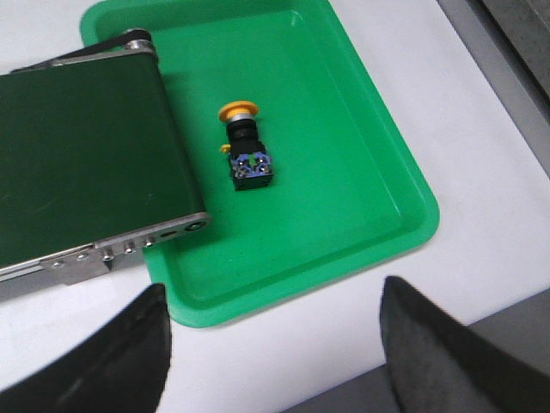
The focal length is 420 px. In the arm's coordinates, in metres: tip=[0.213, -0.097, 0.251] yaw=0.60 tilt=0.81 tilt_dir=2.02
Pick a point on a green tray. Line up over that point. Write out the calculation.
Green tray: pixel (378, 184)
Where the gripper would land: (236, 367)
Error right in the picture ≈ 0.140 m
Error up in the picture ≈ 0.169 m
Picture right, in the arm's axes = (cos(yaw), sin(yaw)) = (cos(0.60), sin(0.60)) = (0.825, 0.565)
Picture up, in the arm's axes = (-sin(yaw), cos(yaw)) = (-0.565, 0.825)
Move = error right × picture right + error up × picture up = 0.140 × (0.825, 0.565) + 0.169 × (-0.565, 0.825) = (0.020, 0.219) m
New position = tip + move = (0.213, -0.097) + (0.020, 0.219) = (0.233, 0.122) m
Distance to move = √(0.020² + 0.219²) = 0.220 m
Lined up to begin with (within 0.02 m)? 0.220 ≥ 0.02, so no
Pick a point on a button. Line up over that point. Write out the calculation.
Button: pixel (245, 146)
Where the gripper would land: (236, 367)
Error right in the picture ≈ 0.003 m
Error up in the picture ≈ 0.180 m
Picture right, in the arm's axes = (cos(yaw), sin(yaw)) = (cos(0.60), sin(0.60)) = (0.825, 0.565)
Picture up, in the arm's axes = (-sin(yaw), cos(yaw)) = (-0.565, 0.825)
Move = error right × picture right + error up × picture up = 0.003 × (0.825, 0.565) + 0.180 × (-0.565, 0.825) = (-0.099, 0.150) m
New position = tip + move = (0.213, -0.097) + (-0.099, 0.150) = (0.114, 0.053) m
Distance to move = √((-0.099)² + 0.150²) = 0.180 m
Lined up to begin with (within 0.02 m)? 0.180 ≥ 0.02, so no
